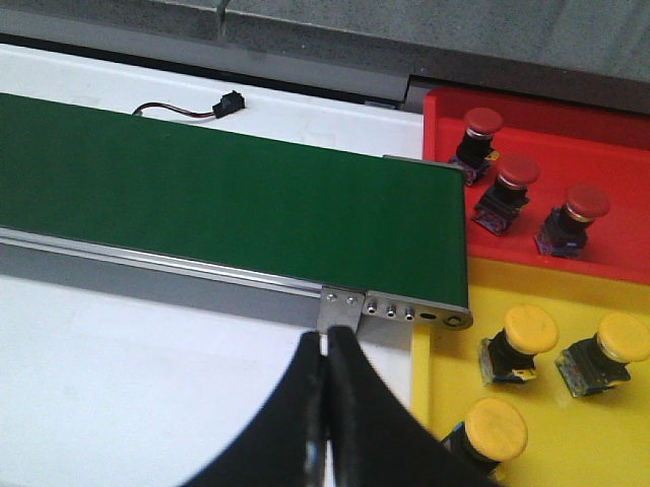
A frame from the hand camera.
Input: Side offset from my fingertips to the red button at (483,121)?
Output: right: 6.1 inches
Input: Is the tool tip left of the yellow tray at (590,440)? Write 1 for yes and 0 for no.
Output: 1
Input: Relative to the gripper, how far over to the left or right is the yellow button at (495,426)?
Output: right: 4.0 inches
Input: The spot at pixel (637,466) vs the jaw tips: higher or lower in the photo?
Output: lower
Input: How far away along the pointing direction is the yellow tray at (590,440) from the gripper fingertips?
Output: 8.1 inches
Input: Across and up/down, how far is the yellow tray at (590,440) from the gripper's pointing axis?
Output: right: 7.8 inches and down: 8.3 inches
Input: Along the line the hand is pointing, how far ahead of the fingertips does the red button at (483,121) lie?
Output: 16.0 inches
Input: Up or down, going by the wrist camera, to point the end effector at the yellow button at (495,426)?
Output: down
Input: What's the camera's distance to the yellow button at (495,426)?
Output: 12.1 inches
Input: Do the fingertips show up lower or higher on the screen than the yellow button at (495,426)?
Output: higher
